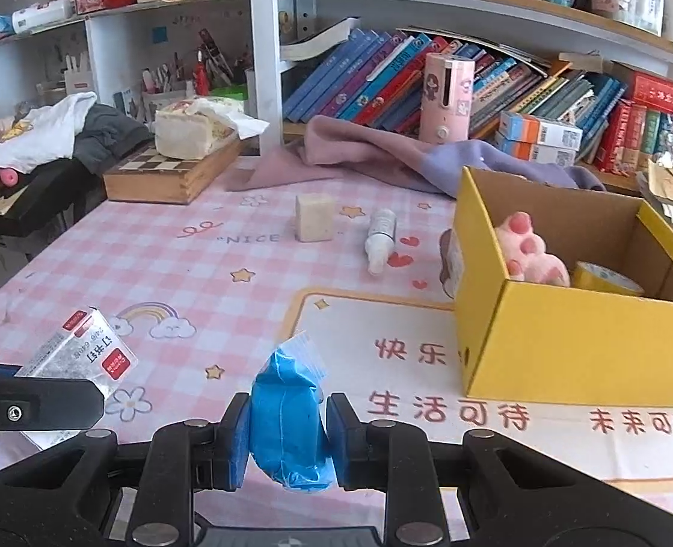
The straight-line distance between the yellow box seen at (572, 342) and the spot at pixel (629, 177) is 25.7 inches.
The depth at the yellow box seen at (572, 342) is 12.0 inches.
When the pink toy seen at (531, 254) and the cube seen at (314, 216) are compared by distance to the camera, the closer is the pink toy.
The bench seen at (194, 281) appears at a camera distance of 18.5 inches.
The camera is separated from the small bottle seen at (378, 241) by 19.6 inches.
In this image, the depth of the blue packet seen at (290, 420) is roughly 5.2 inches.
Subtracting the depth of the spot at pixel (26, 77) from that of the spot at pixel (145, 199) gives -14.0 inches.
